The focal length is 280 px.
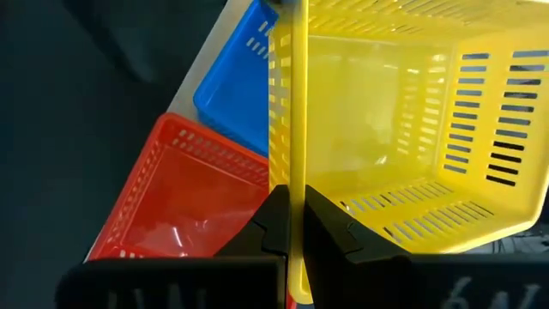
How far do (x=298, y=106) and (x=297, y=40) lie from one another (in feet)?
0.066

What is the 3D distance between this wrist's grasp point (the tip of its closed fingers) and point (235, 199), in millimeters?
177

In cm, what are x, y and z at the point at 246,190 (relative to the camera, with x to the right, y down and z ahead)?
(-2.6, 3.6, 28.2)

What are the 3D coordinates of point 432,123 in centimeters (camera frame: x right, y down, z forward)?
(12.7, -2.5, 21.9)

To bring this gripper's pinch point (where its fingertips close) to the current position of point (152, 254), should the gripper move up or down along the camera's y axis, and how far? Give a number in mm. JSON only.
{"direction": "down", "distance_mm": 67}

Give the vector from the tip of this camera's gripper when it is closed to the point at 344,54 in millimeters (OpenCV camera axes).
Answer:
(36, -83, 70)

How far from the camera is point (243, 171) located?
258mm

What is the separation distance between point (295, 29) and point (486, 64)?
0.186 metres

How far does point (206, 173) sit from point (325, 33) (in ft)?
0.535

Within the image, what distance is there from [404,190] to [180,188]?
189mm

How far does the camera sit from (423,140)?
220 mm

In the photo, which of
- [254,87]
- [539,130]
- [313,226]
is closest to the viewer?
[313,226]

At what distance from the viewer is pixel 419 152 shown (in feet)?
0.724

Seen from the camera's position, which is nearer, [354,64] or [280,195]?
[280,195]

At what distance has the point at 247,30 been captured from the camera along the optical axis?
0.795ft

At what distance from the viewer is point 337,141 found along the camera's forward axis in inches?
7.50

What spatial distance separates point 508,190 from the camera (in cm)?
19.6

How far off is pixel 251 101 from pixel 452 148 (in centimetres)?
18.9

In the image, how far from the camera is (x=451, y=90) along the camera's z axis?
21.6 centimetres

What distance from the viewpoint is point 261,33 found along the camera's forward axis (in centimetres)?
26.8

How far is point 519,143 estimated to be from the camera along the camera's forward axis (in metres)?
0.189

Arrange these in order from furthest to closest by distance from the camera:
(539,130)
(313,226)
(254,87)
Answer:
(254,87) > (539,130) > (313,226)

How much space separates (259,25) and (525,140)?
0.735ft

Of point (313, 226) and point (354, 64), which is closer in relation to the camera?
point (313, 226)

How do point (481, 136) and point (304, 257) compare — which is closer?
point (304, 257)

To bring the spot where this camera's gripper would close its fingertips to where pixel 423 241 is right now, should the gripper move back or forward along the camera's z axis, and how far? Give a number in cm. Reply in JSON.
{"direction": "forward", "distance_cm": 5.0}

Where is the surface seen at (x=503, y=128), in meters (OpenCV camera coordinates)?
(0.163, -0.018, 0.195)
